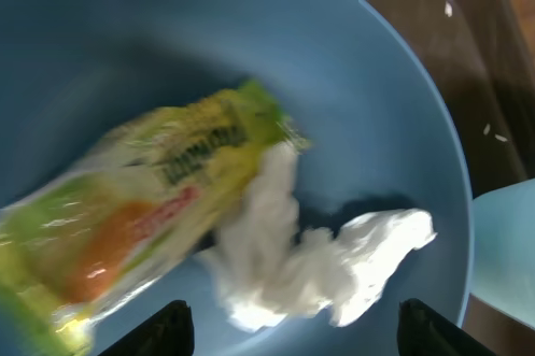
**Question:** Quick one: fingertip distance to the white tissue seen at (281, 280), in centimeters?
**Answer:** 3.8

